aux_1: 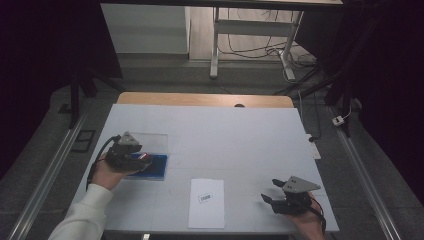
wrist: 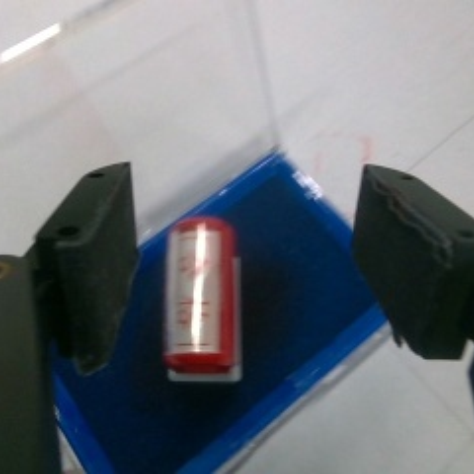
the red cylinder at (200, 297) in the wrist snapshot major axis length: 5 cm
